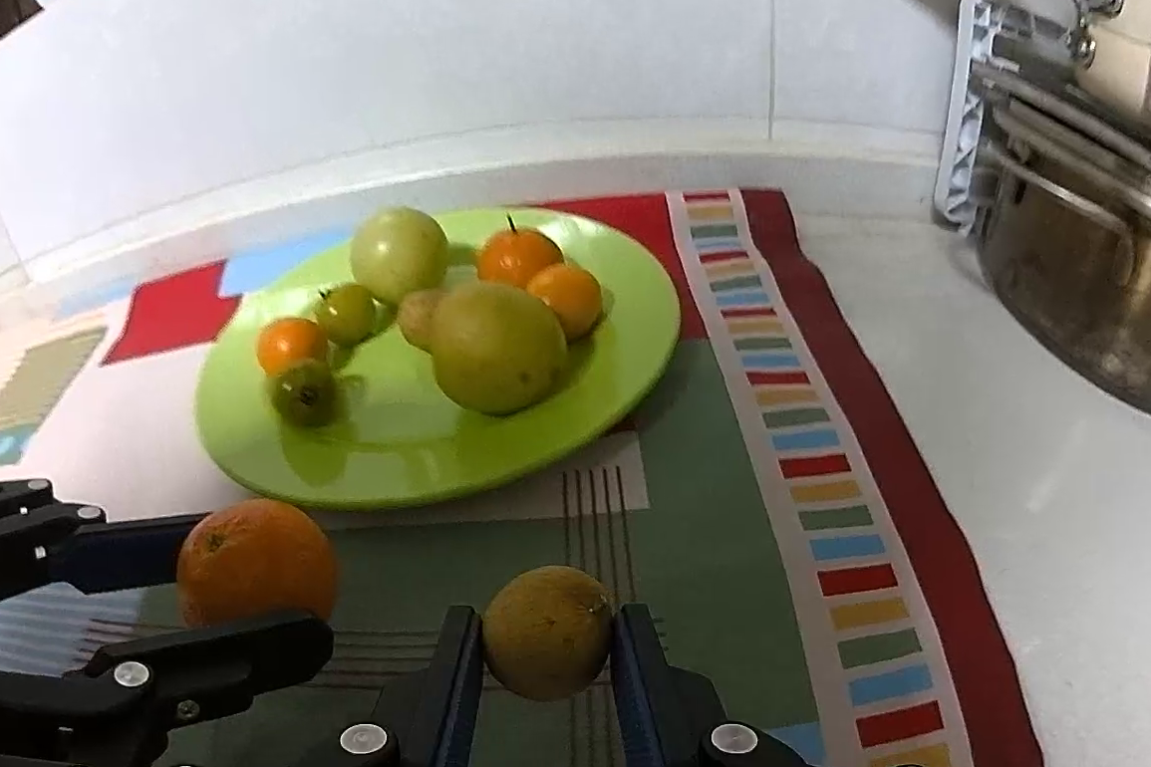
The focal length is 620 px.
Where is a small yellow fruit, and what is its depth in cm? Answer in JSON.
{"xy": [548, 632], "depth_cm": 10.9}
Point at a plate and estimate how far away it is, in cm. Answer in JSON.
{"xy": [438, 470], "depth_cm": 20.2}
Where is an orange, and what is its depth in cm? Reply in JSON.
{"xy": [256, 562], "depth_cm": 12.2}
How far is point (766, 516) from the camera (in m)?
0.195
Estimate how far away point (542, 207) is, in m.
0.347
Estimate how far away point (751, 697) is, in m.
0.152
